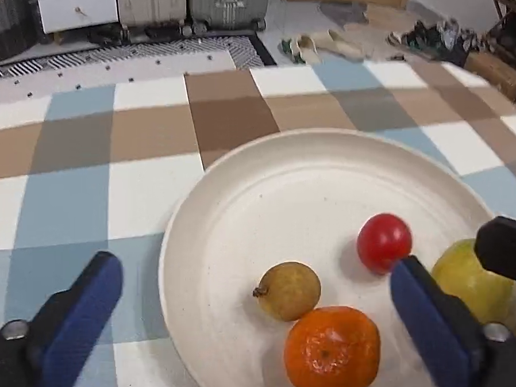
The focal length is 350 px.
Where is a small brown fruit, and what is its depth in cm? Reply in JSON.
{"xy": [287, 291], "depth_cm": 15.1}
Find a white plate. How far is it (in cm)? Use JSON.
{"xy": [295, 166], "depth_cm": 23.1}
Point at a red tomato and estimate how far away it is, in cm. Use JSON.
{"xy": [384, 244], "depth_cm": 17.4}
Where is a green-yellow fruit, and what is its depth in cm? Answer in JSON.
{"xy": [476, 281], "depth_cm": 13.1}
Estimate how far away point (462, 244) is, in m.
0.152
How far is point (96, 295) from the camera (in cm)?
8.7
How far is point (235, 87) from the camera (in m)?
0.320
